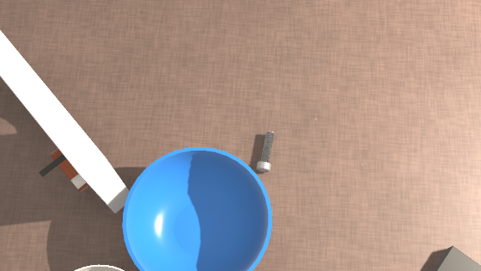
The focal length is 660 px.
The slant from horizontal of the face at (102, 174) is 90°.
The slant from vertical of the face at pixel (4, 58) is 90°.
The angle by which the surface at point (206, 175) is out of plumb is 41°.
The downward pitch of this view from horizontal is 72°.
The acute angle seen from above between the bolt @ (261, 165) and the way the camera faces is 12°.
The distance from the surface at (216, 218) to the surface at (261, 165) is 61 mm.
